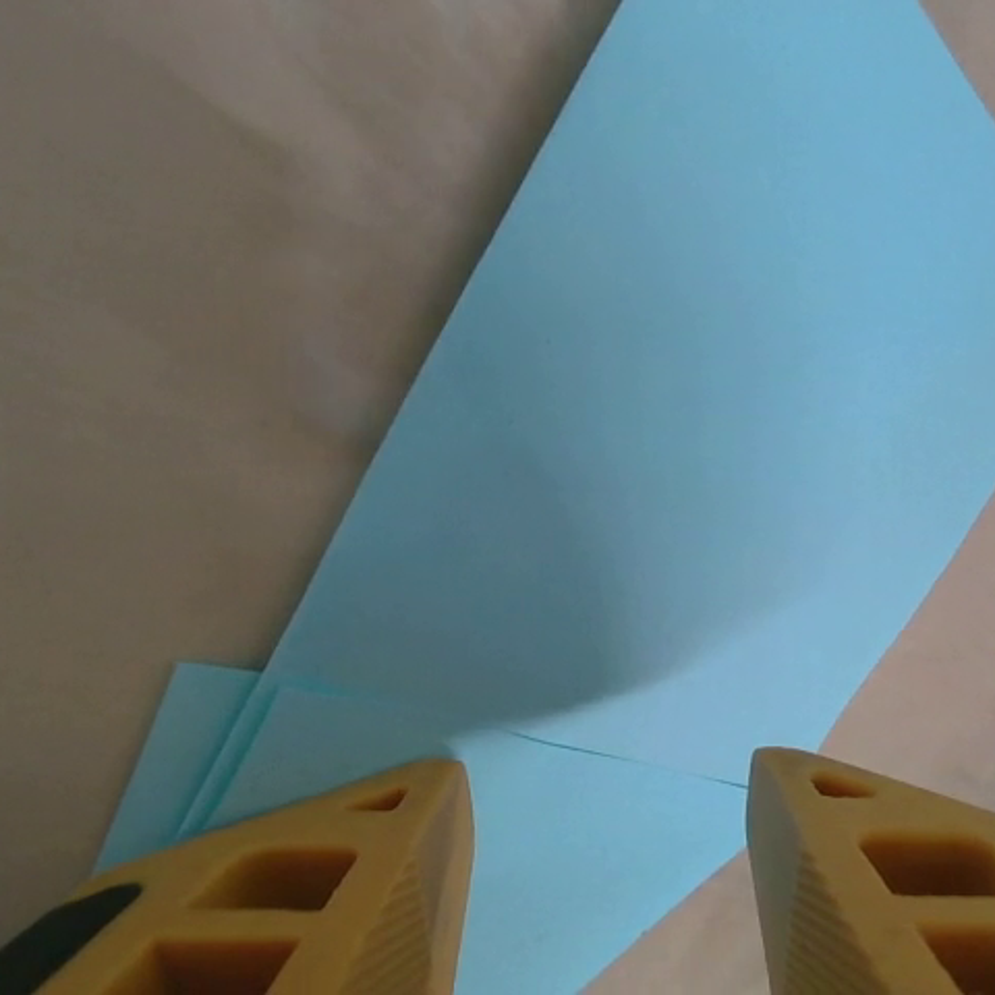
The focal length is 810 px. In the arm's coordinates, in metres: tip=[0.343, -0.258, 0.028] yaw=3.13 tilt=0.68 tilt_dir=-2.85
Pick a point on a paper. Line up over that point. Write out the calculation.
Paper: at (591, 844)
Going straight down, the gripper lands at: (547, 744)
Gap right in the image ≈ 0.008 m
Gap up in the image ≈ -0.019 m
Image right, in the arm's axes = (cos(yaw), sin(yaw)) = (cos(3.13), sin(3.13)) = (-1.000, 0.012)
Image up, in the arm's axes = (-sin(yaw), cos(yaw)) = (-0.012, -1.000)
Move = gap right * image right + gap up * image up = 0.008 * (-1.000, 0.012) + (-0.019) * (-0.012, -1.000) = (-0.008, 0.019) m
Target = tip + move = (0.343, -0.258) + (-0.008, 0.019) = (0.335, -0.239) m
Length of the move = sqrt((-0.008)^2 + 0.019^2) = 0.021 m
Lined up already (within 0.02 m)? 0.021 >= 0.02, so no
